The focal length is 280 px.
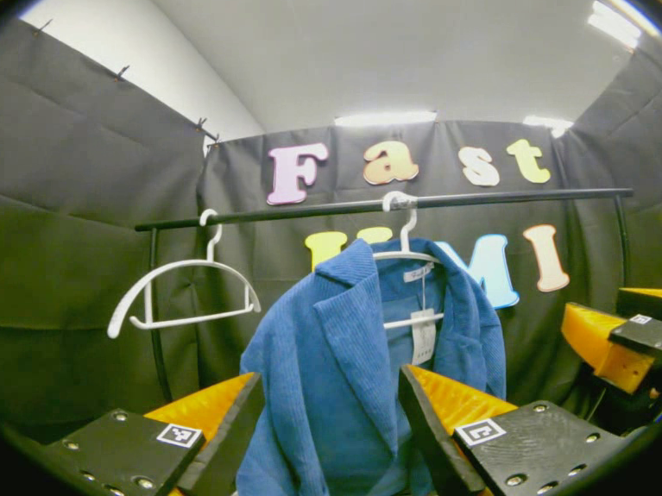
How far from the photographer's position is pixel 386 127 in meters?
1.16

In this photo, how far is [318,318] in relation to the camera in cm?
26.1

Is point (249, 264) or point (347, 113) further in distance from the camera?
point (347, 113)

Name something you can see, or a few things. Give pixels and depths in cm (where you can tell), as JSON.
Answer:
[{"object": "dark rail", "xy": [356, 208], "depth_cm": 38.8}, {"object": "blue jacket", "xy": [331, 365], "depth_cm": 25.5}, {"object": "paper tag", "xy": [422, 336], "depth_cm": 36.6}, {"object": "white hanger", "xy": [405, 254]}]

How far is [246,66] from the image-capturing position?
1.89 m

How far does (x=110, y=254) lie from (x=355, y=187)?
99.2 cm

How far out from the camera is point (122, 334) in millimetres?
731

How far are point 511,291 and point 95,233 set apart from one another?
141.9cm

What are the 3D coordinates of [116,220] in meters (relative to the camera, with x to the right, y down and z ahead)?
(-0.780, -0.100, 0.777)

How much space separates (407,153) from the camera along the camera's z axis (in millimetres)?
1085

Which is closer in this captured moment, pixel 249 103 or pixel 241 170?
pixel 241 170

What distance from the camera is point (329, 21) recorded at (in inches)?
54.47

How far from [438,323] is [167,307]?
98.7cm

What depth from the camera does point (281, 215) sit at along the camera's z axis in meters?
0.41

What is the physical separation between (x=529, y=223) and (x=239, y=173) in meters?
1.27

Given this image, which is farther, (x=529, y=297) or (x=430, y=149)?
(x=430, y=149)

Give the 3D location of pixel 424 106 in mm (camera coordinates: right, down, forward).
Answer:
(917, -1528, 2225)

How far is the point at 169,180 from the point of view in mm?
1047
